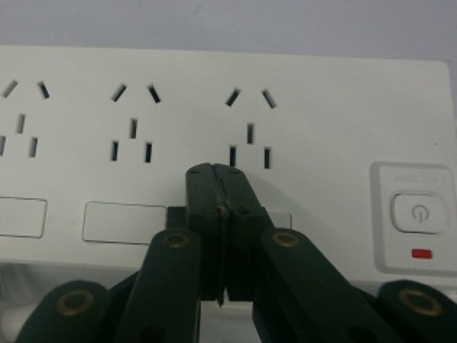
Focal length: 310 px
Is it true that the white rectangular plastic power strip is anywhere but the right half of the image?
Answer:
yes
Which side of the switch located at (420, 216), left or right in the camera view, faces away from the white rectangular plastic power strip?
Answer:
right
